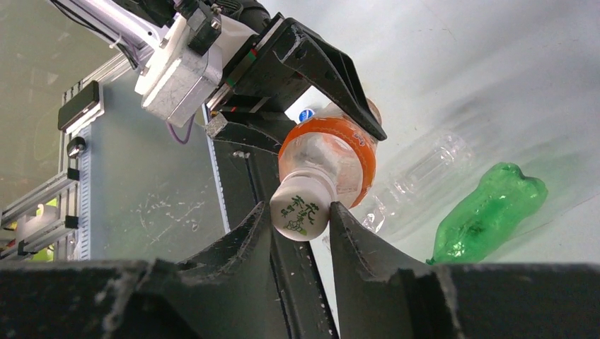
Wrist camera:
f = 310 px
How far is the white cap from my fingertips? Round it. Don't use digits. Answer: One centimetre
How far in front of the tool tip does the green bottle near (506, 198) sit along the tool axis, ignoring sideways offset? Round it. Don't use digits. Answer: Nine centimetres
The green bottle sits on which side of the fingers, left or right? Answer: Right
